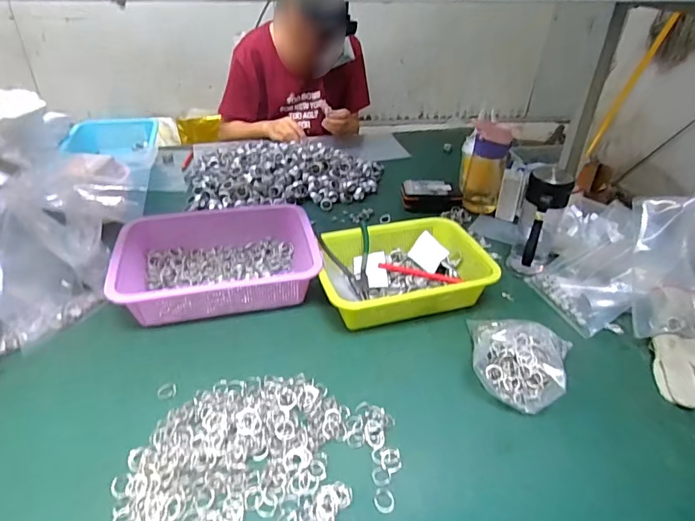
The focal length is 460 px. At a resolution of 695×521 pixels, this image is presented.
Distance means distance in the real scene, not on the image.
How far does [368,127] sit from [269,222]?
1.65m

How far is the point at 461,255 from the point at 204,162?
0.66 metres

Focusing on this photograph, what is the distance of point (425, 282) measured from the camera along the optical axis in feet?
2.43

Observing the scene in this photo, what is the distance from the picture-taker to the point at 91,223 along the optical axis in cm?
67.6

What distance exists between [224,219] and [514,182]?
57.4 centimetres

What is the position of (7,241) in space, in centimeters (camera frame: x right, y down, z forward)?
(-53.1, -3.0, 72.2)

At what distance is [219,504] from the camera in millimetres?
465

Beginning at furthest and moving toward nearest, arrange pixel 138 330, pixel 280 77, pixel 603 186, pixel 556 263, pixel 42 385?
pixel 603 186
pixel 280 77
pixel 556 263
pixel 138 330
pixel 42 385

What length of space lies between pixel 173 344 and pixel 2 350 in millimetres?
215

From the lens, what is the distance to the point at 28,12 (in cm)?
172.2

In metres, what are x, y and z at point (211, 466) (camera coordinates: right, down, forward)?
(-0.146, 0.222, 0.495)

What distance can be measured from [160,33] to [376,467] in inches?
77.18

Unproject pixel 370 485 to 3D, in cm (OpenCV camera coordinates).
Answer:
(2.4, 23.8, 48.5)

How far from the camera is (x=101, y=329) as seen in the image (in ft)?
2.22

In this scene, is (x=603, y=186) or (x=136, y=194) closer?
(x=136, y=194)

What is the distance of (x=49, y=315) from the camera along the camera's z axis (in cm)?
67.8

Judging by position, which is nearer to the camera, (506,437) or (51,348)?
(506,437)

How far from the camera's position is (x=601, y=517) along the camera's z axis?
46.1 cm

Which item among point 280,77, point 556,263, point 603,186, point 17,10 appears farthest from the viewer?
point 603,186

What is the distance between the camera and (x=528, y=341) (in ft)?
2.00

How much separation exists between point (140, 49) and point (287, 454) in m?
1.93

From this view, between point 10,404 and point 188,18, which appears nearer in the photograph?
point 10,404

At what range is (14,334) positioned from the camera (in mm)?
631
